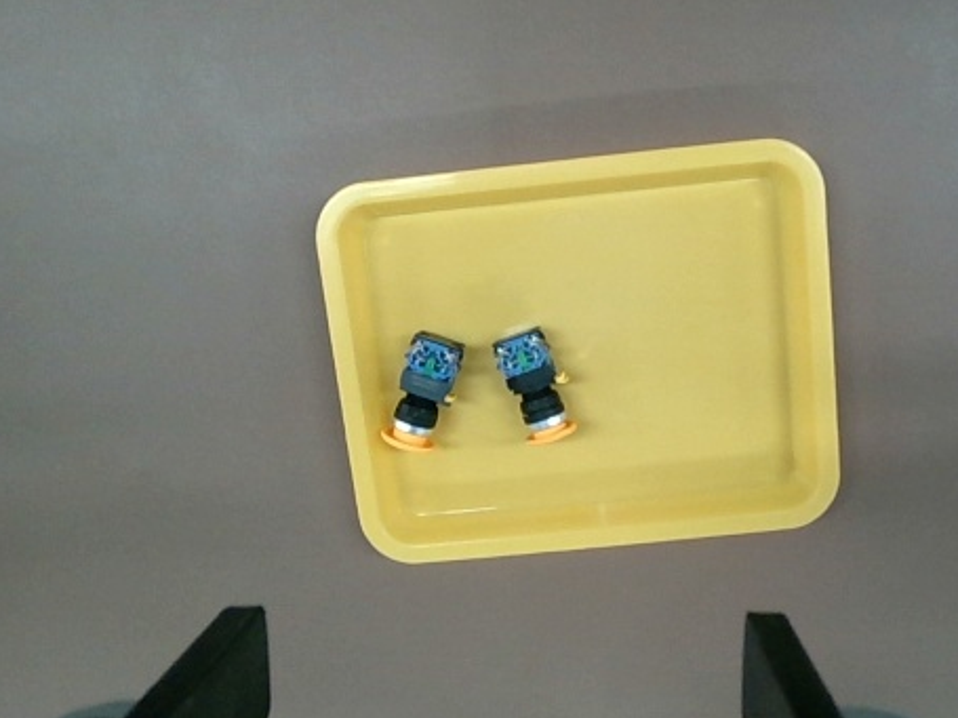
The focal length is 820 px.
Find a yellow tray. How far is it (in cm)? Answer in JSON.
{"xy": [670, 268], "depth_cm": 55.9}
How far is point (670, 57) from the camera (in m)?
0.54
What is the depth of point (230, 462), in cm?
59.1
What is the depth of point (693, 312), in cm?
56.4
